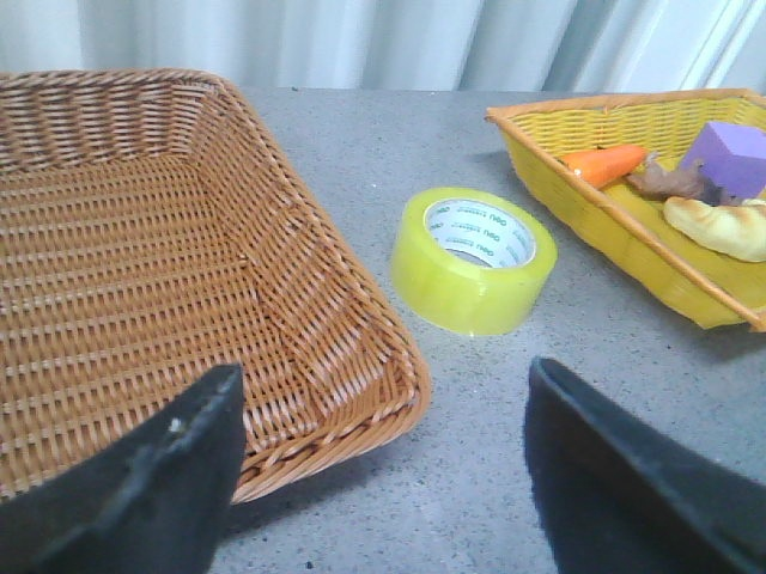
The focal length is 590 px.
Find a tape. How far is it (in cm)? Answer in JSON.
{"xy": [461, 244], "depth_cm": 46.2}
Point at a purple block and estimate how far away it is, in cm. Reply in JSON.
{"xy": [730, 150], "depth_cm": 56.9}
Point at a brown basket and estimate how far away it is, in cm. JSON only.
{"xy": [171, 251], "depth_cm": 37.0}
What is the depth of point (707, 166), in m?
0.595
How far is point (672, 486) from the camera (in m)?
0.069
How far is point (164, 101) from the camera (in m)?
0.436
